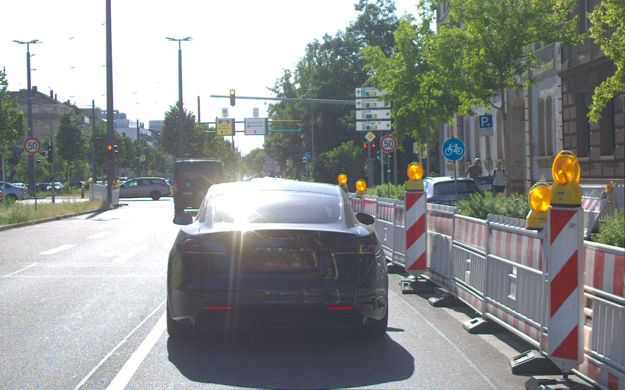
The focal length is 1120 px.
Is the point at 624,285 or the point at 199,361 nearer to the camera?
the point at 624,285

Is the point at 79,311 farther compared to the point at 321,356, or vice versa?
the point at 79,311

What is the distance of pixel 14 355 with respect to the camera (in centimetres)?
921

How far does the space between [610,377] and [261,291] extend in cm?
297

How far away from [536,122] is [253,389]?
110 ft

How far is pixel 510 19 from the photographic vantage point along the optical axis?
25506 mm

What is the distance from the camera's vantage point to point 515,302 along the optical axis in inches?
389

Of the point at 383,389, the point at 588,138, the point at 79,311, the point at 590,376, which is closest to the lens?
the point at 590,376

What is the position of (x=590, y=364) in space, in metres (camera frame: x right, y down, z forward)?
(1.84, 1.13, 7.35)

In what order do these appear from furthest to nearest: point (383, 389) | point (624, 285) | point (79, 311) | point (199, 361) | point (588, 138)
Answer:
point (588, 138) → point (79, 311) → point (199, 361) → point (383, 389) → point (624, 285)

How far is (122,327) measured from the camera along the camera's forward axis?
11.0 m

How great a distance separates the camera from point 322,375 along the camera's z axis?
27.8ft

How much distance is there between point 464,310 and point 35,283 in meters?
6.12

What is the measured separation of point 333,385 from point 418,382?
0.64m

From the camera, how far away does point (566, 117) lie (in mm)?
36226

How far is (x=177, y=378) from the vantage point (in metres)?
8.32

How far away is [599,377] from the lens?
7.36m

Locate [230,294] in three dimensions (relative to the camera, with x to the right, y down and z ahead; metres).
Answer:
(-0.64, 0.84, 9.01)

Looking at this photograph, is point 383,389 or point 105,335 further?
point 105,335

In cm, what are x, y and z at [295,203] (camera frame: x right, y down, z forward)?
(-13, 11, 978)

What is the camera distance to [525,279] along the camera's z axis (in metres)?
9.49

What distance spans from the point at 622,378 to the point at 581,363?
560 mm

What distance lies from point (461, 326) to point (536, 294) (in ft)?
7.07
